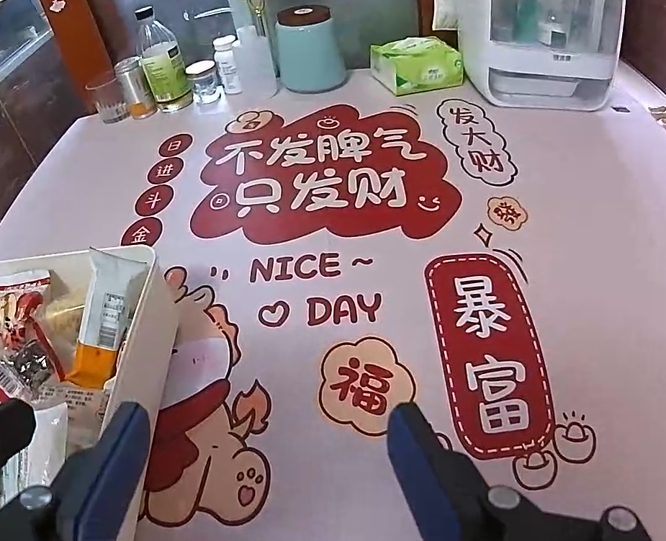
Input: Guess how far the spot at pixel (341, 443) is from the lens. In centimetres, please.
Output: 32.9 cm
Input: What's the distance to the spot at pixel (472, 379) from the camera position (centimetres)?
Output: 35.6 cm
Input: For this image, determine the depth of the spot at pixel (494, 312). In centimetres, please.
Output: 39.8 cm
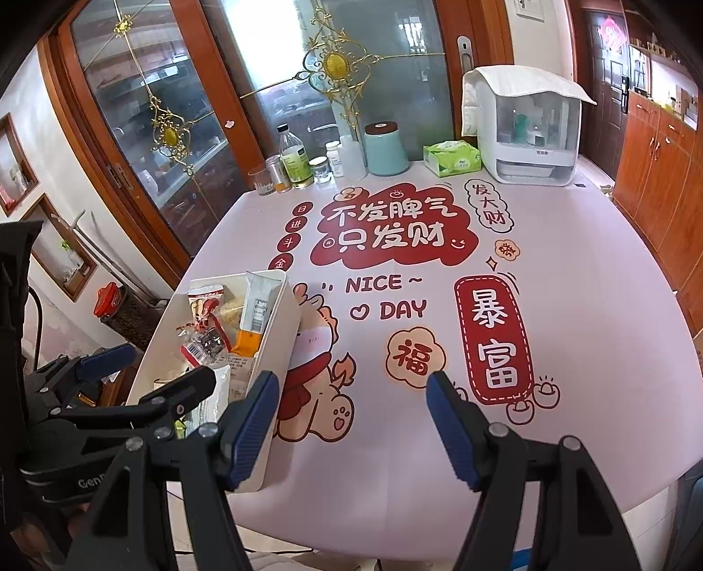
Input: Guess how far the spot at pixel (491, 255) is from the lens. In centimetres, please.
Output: 43.3 cm
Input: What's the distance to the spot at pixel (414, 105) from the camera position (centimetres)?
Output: 64.3 cm
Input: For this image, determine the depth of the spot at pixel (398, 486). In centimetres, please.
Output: 24.1 cm
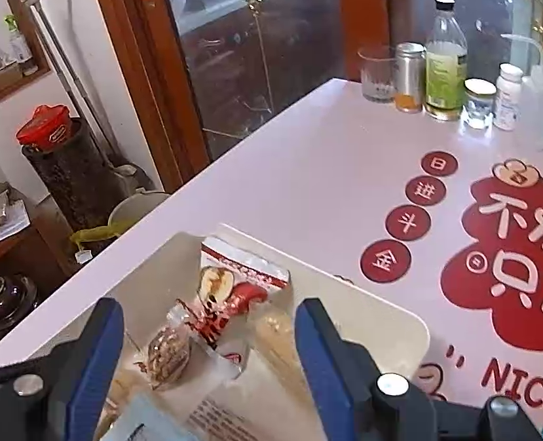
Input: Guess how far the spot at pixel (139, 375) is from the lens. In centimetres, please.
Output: 35.0 cm
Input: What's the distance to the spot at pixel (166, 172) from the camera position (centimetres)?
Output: 145.5 cm
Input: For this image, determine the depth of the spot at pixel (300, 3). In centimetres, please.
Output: 77.4 cm
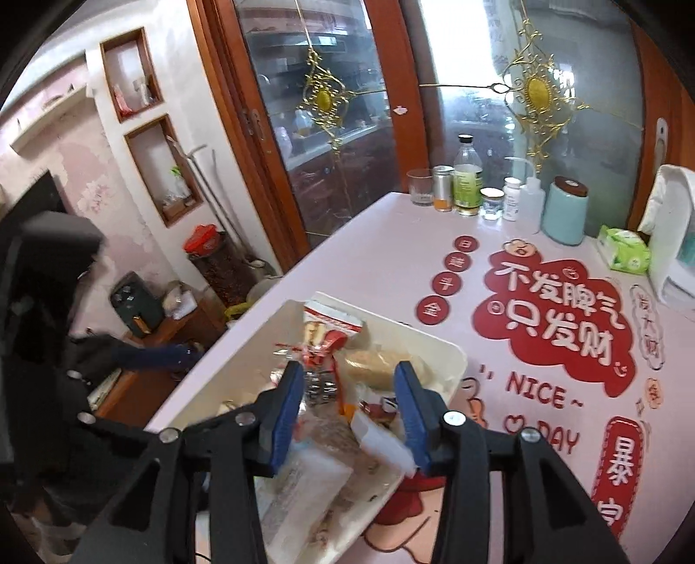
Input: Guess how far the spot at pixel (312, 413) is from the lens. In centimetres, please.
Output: 29.2 cm
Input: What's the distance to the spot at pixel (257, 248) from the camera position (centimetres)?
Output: 150.3 cm
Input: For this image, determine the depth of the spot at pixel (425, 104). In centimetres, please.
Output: 53.6 cm
